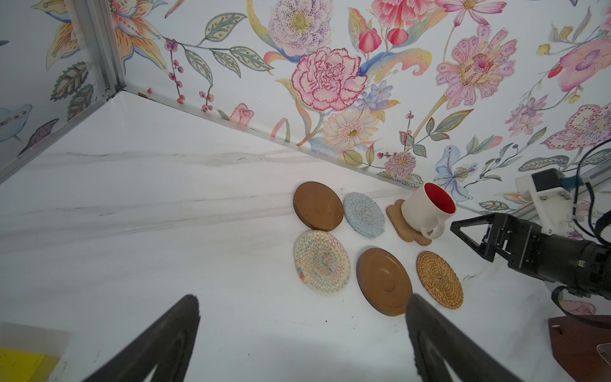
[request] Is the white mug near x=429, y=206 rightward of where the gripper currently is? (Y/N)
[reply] Y
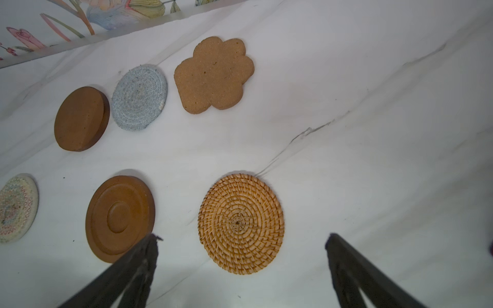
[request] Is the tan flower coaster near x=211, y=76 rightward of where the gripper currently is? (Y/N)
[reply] N
